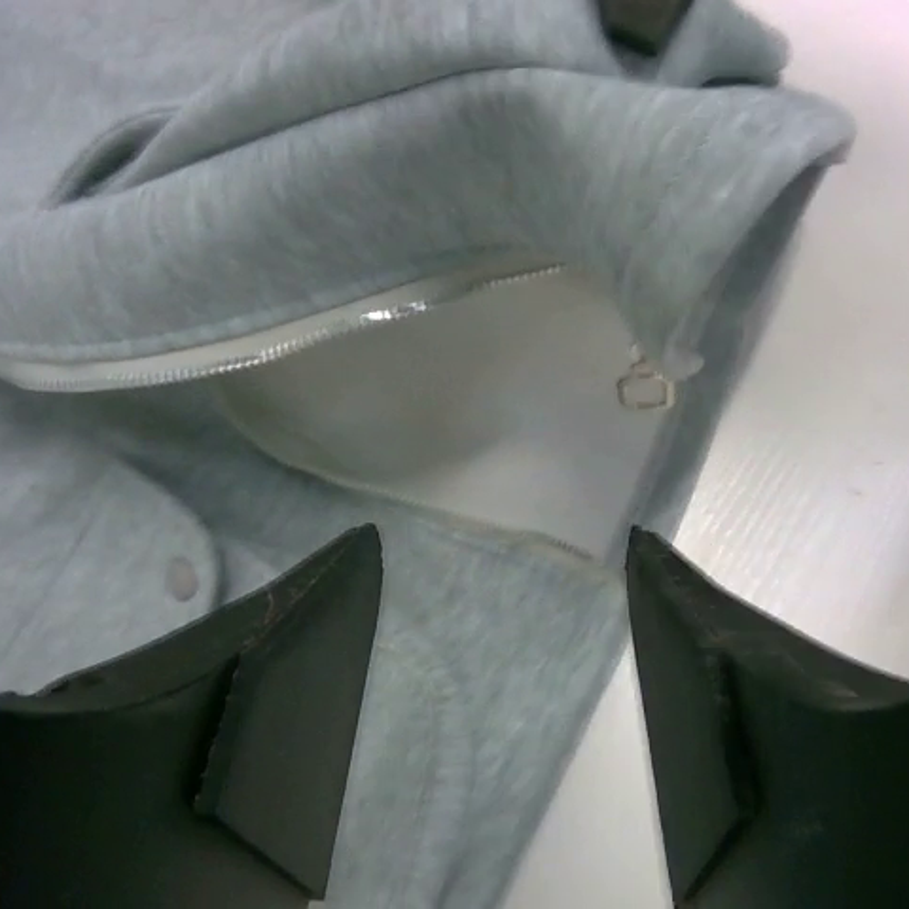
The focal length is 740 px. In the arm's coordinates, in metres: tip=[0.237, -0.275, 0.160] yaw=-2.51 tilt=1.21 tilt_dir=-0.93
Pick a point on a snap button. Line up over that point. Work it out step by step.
Snap button: pixel (180, 572)
Spot straight below the gripper: (523, 630)
Gap right in the image ≈ -0.126 m
Gap up in the image ≈ 0.019 m
Image right, in the arm's axes = (cos(yaw), sin(yaw)) = (cos(-2.51), sin(-2.51)) = (-0.807, -0.590)
Image up, in the arm's axes = (-sin(yaw), cos(yaw)) = (0.590, -0.807)
Move = gap right × image right + gap up × image up = -0.126 × (-0.807, -0.590) + 0.019 × (0.590, -0.807) = (0.113, 0.059) m
Goal = tip + move = (0.237, -0.275) + (0.113, 0.059) = (0.350, -0.216) m
Length of the move = √(0.113² + 0.059²) = 0.127 m
Lined up to begin with (within 0.02 m)? 0.127 ≥ 0.02, so no
